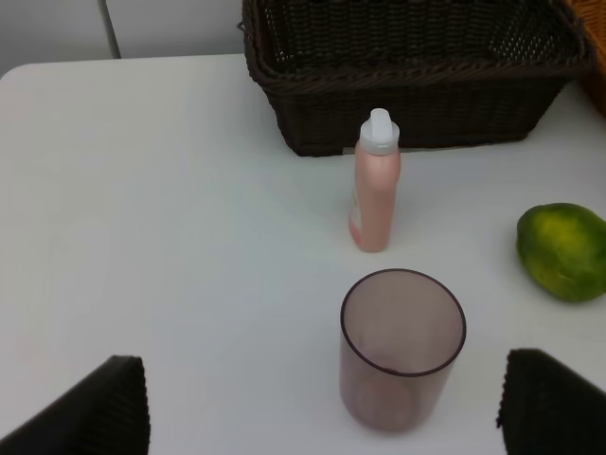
(1) How far does the spot at pixel column 503, row 385 lie from the point of view of this shot? No need to be exact.
Solution: That's 16 in.
(2) Quick one: depth of the spot at pixel column 312, row 344? No need to be exact.
Solution: Maybe 16 in.
(3) How far is the spot at pixel column 50, row 430 to the spot at pixel column 211, row 277? No need to be exact.
Solution: About 14 in.
(4) what is distance of the spot at pixel column 211, row 277 to the camera
No need to be exact.
Solution: Approximately 18 in.
(5) For the spot at pixel column 464, row 433 and the spot at pixel column 50, row 430, how much farther from the camera is the first? No need to be exact.
Solution: 11 in farther.
(6) What's the distance from my viewpoint to the spot at pixel column 570, row 15? No need to be exact.
Solution: It's 20 in away.
(7) How much distance separates the camera from the spot at pixel column 199, row 277? No need to be exact.
Solution: Depth: 18 in.
